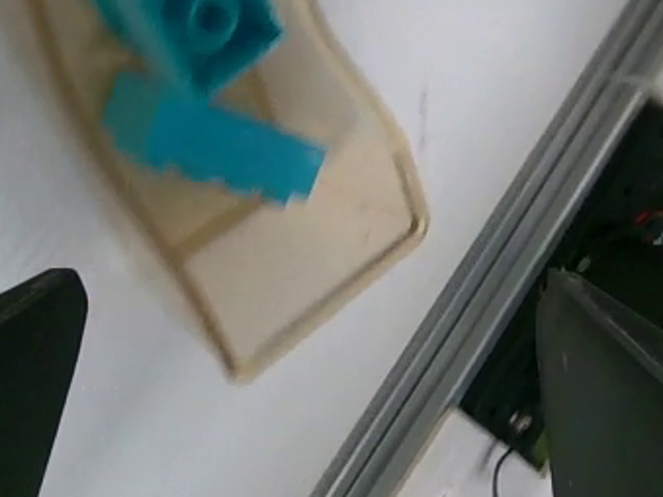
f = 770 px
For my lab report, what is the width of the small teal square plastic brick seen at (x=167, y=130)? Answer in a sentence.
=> The physical width of the small teal square plastic brick seen at (x=167, y=130) comes out to 2.2 centimeters.
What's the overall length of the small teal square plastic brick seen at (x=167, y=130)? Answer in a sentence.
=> The true length of the small teal square plastic brick seen at (x=167, y=130), not its pixel size, is 6.9 centimeters.
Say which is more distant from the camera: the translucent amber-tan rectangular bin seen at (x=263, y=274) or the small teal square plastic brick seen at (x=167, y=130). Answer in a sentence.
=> Comparing the translucent amber-tan rectangular bin seen at (x=263, y=274) with the small teal square plastic brick seen at (x=167, y=130), the object at greater depth is the translucent amber-tan rectangular bin.
